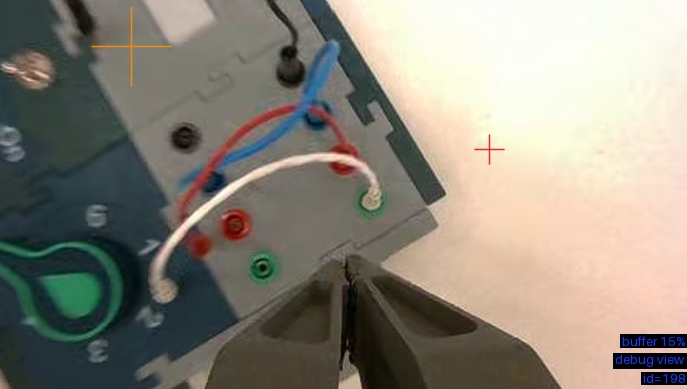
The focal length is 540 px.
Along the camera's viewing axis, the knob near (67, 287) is 22.2 centimeters out.
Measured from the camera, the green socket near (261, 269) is 23.3 centimeters away.
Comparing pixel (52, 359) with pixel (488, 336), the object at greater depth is pixel (52, 359).
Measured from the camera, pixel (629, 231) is 30.0 centimeters away.
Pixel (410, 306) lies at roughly 10.4 centimeters from the camera.
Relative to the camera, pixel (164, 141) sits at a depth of 22.0 centimeters.
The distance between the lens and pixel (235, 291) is 23.3 centimeters.
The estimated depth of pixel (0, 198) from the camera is 22.1 centimeters.
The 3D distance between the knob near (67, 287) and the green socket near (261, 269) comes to 8.3 centimeters.
